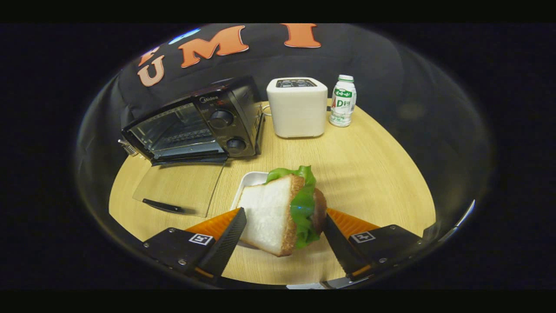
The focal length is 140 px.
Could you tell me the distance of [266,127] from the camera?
1.202ft

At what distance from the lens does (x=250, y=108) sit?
0.259 meters

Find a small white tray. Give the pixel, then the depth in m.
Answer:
[249,180], 0.227 m

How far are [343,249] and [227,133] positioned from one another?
23.7 cm

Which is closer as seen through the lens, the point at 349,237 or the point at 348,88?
the point at 349,237

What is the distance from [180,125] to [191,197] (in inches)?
13.03

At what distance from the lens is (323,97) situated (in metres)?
0.237

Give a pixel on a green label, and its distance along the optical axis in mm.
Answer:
(343,92), 271 mm

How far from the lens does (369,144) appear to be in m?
0.289

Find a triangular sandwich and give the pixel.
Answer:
(278, 213)

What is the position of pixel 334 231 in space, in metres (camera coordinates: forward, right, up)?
(0.097, 0.043, -0.064)

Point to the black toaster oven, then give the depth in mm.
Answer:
(208, 121), 191 mm

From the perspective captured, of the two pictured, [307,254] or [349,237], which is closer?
[349,237]

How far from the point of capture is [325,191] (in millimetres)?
237

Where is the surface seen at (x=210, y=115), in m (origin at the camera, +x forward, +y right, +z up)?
(0.182, -0.106, 0.080)

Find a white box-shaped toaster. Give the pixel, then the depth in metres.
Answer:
(297,106), 0.252 metres

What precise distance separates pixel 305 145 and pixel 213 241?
274mm

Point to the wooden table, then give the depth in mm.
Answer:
[369,174], 243 mm

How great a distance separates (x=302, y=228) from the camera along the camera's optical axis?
0.341ft

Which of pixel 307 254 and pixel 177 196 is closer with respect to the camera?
pixel 307 254

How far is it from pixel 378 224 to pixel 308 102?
0.284m

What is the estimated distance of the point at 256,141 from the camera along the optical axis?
0.276 metres

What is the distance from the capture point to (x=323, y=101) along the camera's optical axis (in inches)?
9.57
